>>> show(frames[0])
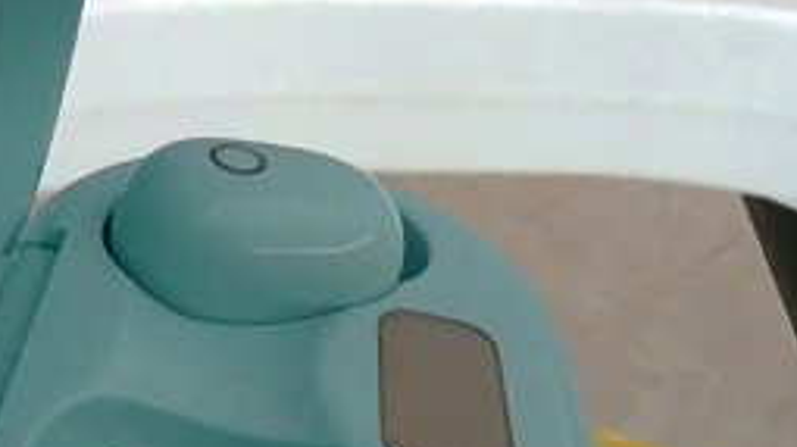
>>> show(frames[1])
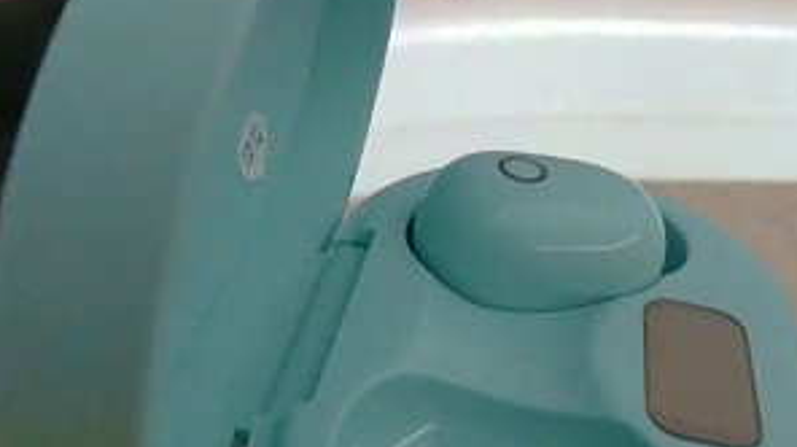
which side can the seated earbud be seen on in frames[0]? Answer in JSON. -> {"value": "left"}
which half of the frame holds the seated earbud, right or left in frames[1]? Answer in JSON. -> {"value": "right"}
